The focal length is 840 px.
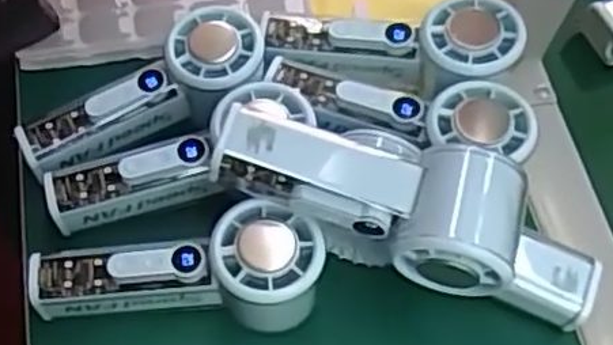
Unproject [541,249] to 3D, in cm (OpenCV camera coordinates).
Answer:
(12.2, 4.0, 46.6)

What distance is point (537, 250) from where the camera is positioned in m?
0.465

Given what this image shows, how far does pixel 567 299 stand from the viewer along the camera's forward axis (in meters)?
0.464

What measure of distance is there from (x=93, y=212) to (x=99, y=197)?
1.2cm

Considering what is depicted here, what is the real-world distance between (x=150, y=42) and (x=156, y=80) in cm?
6.6

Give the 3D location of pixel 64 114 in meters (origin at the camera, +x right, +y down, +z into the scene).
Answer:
(-0.141, -0.034, 0.479)

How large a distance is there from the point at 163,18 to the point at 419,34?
16.6cm

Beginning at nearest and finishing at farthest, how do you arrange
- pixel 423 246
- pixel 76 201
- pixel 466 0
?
pixel 423 246 < pixel 76 201 < pixel 466 0

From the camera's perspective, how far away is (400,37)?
1.685 feet

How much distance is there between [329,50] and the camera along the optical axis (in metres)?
0.521

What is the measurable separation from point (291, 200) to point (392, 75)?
0.139 metres

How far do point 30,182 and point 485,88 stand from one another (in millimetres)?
262

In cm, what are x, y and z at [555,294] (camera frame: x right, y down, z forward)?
(12.7, 6.3, 46.2)

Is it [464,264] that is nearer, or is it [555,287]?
[464,264]

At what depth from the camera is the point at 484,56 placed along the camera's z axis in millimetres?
493

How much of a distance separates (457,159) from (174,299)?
0.160 meters

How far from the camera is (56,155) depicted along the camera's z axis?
1.549ft

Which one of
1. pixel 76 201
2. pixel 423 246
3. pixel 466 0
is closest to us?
pixel 423 246

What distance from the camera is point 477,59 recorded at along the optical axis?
1.621 ft

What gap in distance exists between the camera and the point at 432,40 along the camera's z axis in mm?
506

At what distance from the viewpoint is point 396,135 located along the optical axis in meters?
0.489

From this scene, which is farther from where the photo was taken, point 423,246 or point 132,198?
point 132,198
